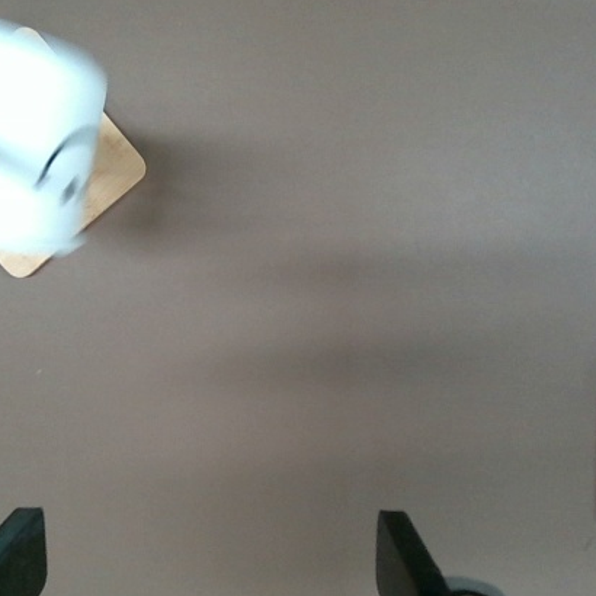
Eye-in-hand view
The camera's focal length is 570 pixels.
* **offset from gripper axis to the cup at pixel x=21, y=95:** Left: 8.0 cm and up: 14.9 cm
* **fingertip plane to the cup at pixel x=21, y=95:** 7.3 cm
